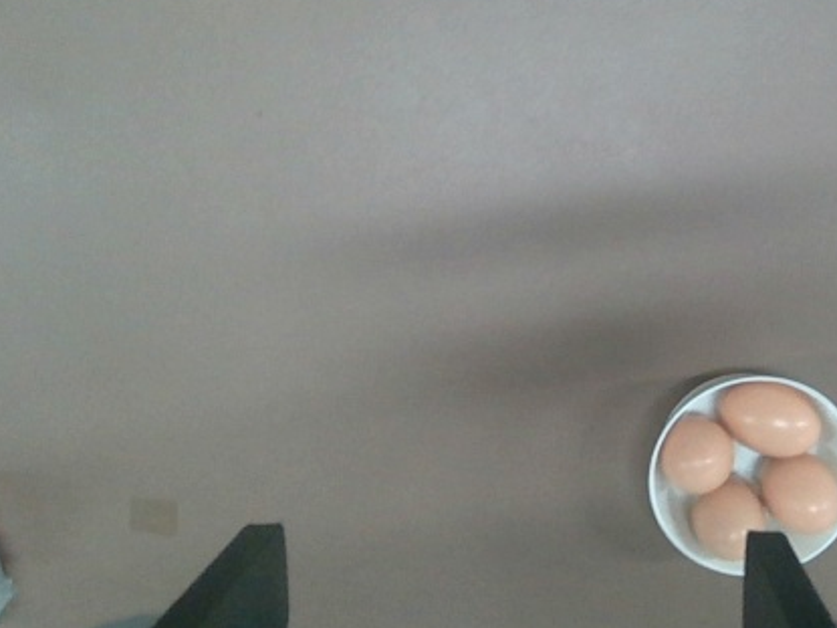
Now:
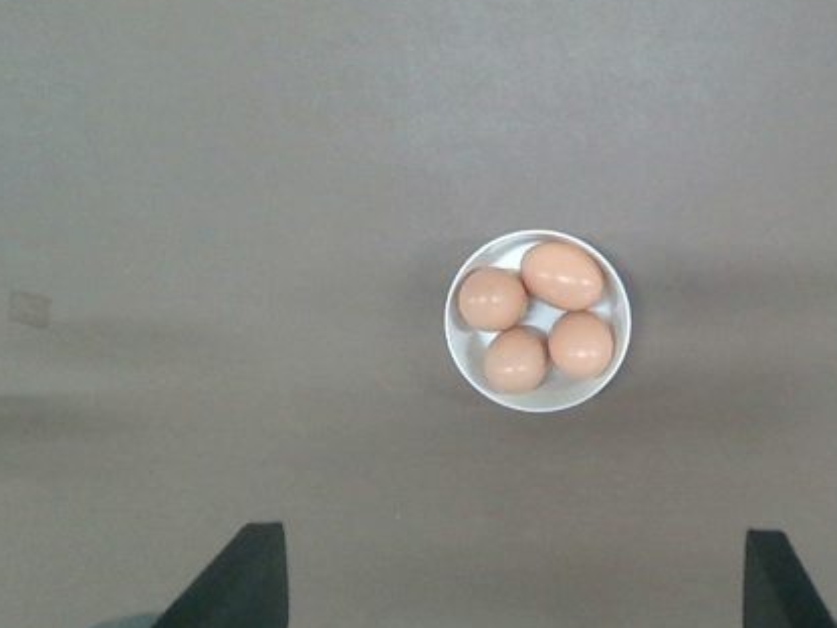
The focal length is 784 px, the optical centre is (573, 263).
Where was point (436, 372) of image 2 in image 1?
[625, 531]
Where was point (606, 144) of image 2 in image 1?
[795, 260]
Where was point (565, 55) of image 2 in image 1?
[742, 167]
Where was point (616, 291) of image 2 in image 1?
out of view
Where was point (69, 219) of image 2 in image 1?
[190, 411]
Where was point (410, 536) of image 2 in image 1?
out of view
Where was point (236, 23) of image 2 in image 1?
[362, 171]
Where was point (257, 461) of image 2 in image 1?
out of view
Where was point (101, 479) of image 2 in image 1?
out of view
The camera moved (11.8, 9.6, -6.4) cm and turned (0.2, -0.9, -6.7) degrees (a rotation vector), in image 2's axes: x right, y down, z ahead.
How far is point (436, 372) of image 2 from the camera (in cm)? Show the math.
Same point in image 1: (625, 531)
Lens distortion: small
Without the rotation = (625, 531) rotated by (-0.2, 0.9, 6.7) degrees = (606, 539)
Shift in x = 606 - 436 = 170 px
Pixels from centre = 606 - 573 = 33 px
Depth = (focal length * move right - pixels from centre * move ahead) / shift = (784 * 11.8 - 33 * (-6.4)) / 170 = (9251.2 - (-211.2)) / 170 = 9462.4 / 170 = 55.7 cm
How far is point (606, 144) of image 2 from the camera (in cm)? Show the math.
Same point in image 1: (795, 260)
Lens distortion: small
Without the rotation = (795, 260) rotated by (-0.2, 0.9, 6.7) degrees = (807, 289)
Shift in x = 807 - 606 = 201 px
Pixels from centre = 807 - 573 = 234 px
Depth = (focal length * move right - pixels from centre * move ahead) / shift = (784 * 11.8 - 234 * (-6.4)) / 201 = (9251.2 - (-1497.6)) / 201 = 10748.8 / 201 = 53.5 cm
